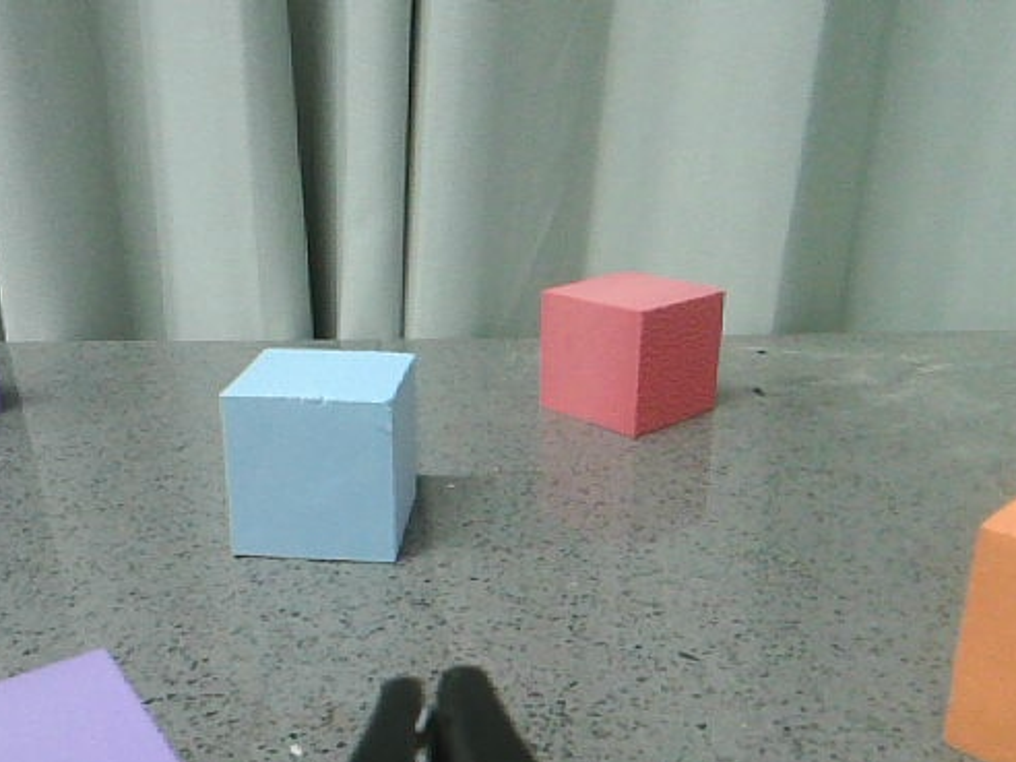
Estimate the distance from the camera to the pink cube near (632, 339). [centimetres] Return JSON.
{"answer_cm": 45.2}
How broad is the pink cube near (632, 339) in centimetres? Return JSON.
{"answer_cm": 8.3}
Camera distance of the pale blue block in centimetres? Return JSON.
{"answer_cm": 34.4}
